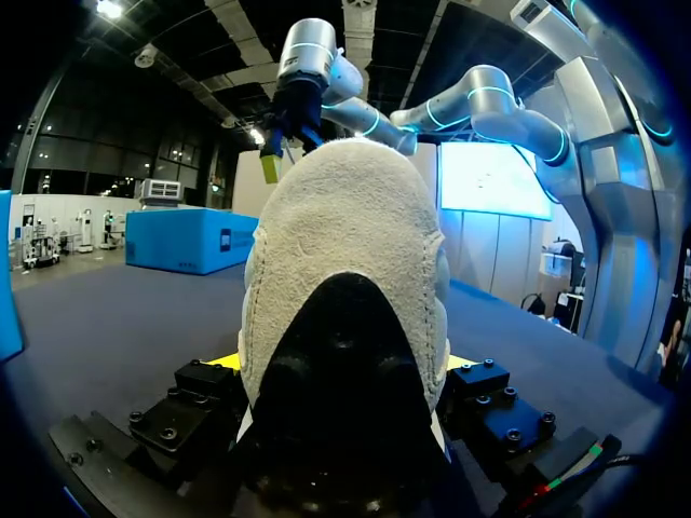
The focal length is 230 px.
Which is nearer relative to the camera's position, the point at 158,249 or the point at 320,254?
the point at 320,254

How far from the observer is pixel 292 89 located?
281mm

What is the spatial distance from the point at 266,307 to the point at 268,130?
29.5 centimetres

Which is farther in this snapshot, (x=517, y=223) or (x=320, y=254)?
(x=517, y=223)

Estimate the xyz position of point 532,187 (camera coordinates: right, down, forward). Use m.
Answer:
(1.568, -0.639, 1.326)

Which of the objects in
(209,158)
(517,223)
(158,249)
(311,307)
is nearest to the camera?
(311,307)

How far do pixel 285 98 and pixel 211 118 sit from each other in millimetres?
6751

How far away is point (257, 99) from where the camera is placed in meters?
4.443

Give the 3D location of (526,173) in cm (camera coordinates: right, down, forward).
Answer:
(153.0, -76.3, 134.0)

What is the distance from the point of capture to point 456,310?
33.3cm

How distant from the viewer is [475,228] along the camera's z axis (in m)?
2.075

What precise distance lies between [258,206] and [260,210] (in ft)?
0.211

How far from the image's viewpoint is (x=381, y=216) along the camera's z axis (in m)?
0.075

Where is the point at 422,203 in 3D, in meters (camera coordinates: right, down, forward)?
(0.029, -0.022, 0.079)

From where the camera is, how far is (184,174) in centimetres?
471.3

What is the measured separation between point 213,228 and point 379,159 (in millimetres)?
474

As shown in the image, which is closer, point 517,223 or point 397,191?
point 397,191

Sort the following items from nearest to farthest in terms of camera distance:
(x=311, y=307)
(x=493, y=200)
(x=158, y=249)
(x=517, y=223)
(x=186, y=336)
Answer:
1. (x=311, y=307)
2. (x=186, y=336)
3. (x=158, y=249)
4. (x=493, y=200)
5. (x=517, y=223)

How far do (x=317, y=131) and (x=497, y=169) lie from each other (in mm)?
1887

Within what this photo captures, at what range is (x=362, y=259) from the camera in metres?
0.071

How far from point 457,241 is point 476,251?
0.297 meters

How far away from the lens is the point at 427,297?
72mm

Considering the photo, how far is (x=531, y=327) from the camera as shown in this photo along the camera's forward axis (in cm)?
24.3
